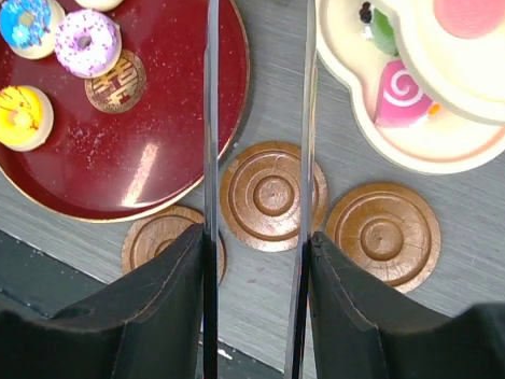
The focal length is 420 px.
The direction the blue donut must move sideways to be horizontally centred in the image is right.
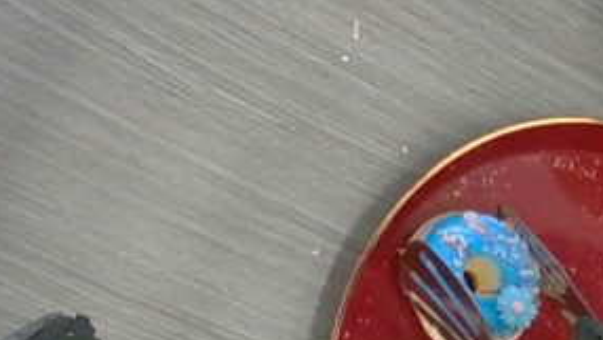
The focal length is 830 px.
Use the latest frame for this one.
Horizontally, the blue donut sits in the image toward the right.
